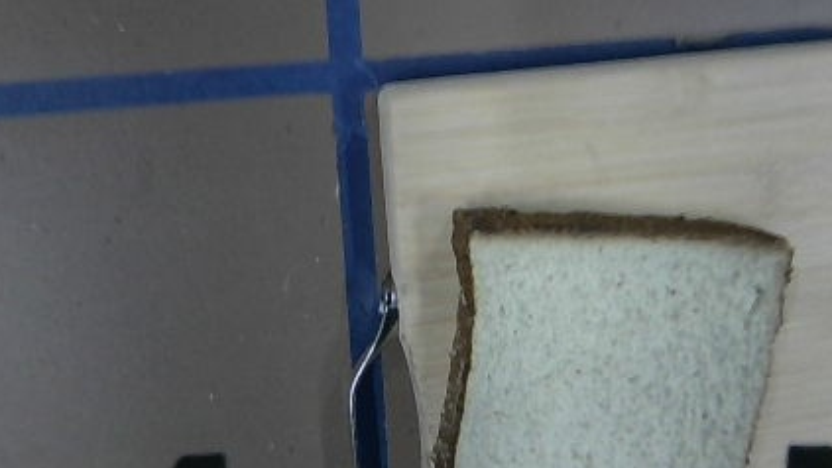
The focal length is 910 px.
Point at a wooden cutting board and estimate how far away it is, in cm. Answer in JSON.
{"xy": [815, 142], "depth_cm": 29.2}
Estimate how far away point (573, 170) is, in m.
0.279
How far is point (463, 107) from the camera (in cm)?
26.9
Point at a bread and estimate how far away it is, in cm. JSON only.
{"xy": [610, 356], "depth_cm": 28.3}
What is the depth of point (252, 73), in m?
0.270
